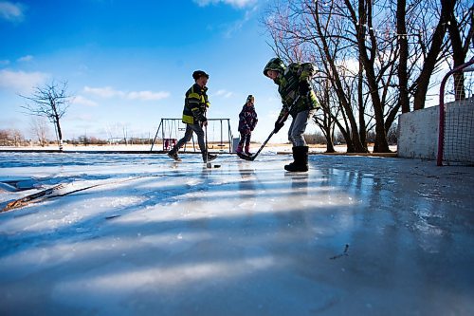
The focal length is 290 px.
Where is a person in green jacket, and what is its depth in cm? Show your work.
Pixel: (294, 105)
Edge pixels: (290, 64), (301, 171)
Size in pixels = sqrt((301 - 290)**2 + (171 - 64)**2) = 108 px
Real size ~ 102.0 cm
Depth = focal length * real size / size in pixels = 290 * 102.0 / 108 = 273.9 cm
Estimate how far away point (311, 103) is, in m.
2.676
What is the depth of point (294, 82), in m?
2.697
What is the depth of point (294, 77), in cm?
269.2
